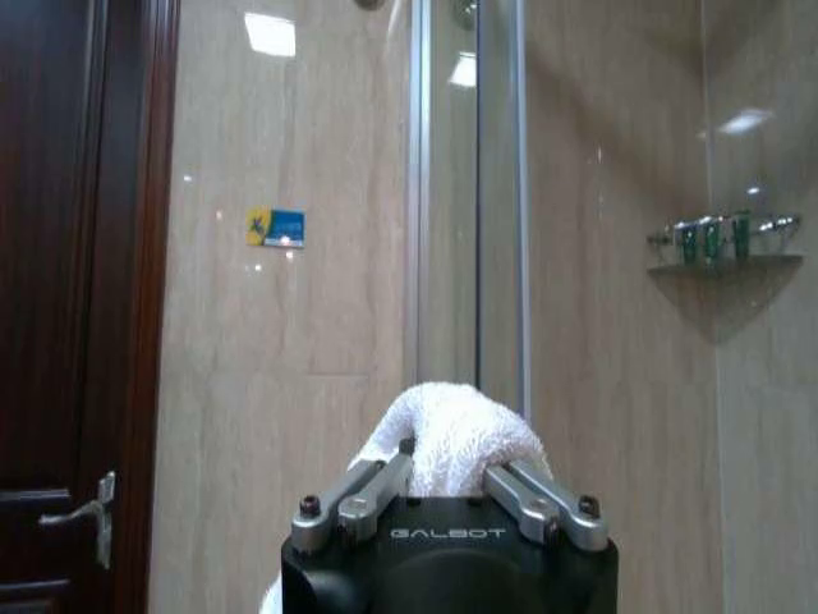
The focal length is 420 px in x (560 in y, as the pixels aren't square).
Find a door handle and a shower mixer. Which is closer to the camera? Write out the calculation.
Door handle: pixel (95, 508), depth ≈ 88.5 cm
Shower mixer: pixel (527, 546), depth ≈ 12.4 cm
Comparison: 12.4 < 88.5
Closer to the camera: shower mixer
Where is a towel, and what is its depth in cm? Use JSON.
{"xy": [464, 434], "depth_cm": 16.9}
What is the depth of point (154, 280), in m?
0.850
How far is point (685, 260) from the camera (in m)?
1.088
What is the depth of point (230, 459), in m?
0.870
